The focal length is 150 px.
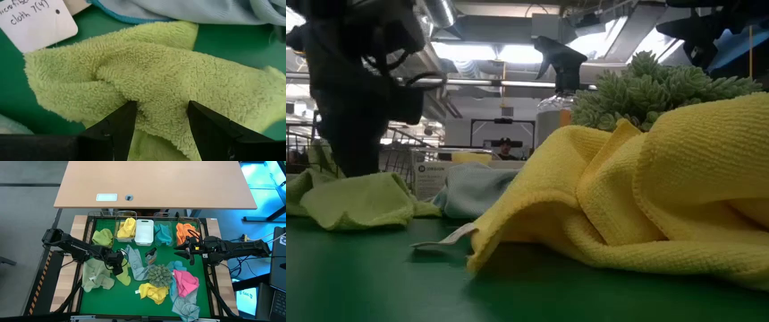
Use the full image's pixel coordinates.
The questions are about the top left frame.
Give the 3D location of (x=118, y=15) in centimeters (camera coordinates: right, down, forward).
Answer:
(-2.0, -5.4, 11.7)

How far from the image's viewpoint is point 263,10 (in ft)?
0.35

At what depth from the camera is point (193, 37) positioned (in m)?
0.13

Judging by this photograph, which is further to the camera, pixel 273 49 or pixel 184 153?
pixel 273 49

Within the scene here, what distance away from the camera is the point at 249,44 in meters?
0.15

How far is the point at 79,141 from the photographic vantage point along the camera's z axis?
3.6 centimetres

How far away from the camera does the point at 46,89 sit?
0.10 meters

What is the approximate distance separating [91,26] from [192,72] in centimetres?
9.0

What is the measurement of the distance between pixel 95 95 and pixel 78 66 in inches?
0.94

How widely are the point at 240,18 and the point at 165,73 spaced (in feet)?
0.25

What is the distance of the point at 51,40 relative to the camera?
4.24 inches

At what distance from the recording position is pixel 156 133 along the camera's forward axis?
0.360ft

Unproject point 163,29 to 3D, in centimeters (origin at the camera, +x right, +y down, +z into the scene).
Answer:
(1.5, -4.3, 11.7)

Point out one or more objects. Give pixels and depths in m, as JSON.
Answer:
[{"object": "small lime-green towel", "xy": [147, 85], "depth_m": 0.104}, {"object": "pale blue-grey towel", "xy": [188, 10], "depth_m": 0.115}, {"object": "white paper tag", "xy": [36, 20], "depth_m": 0.101}]

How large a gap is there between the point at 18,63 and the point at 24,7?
4.4cm

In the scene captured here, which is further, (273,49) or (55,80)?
(273,49)

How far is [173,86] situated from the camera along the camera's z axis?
10.8 centimetres

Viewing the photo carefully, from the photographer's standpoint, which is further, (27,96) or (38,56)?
(27,96)
